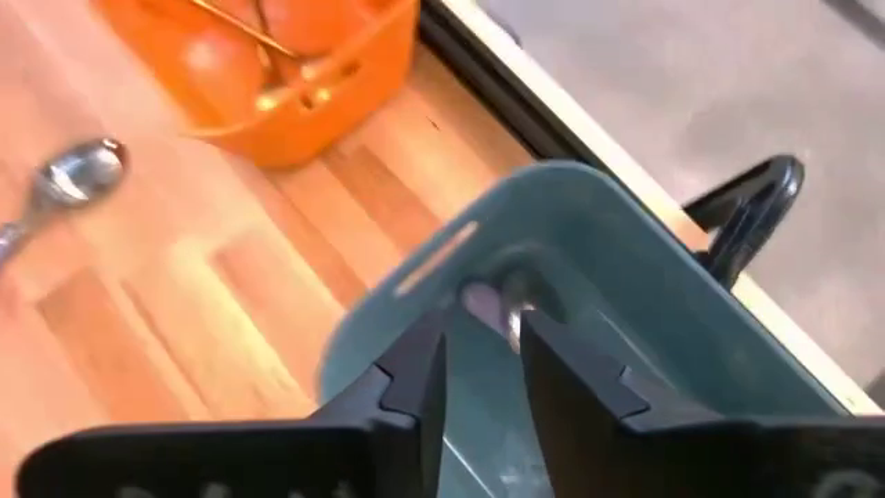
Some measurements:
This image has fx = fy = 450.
Move the jaws to point at the spoon located at column 78, row 177: how far each way?
A: left by 23.2 centimetres and up by 0.3 centimetres B: right by 23.2 centimetres and up by 0.3 centimetres
A: left by 23.2 centimetres and up by 0.3 centimetres
Estimate depth: the spoon located at column 78, row 177.
A: 26.2 centimetres B: 13.5 centimetres C: 51.0 centimetres
A: 26.2 centimetres
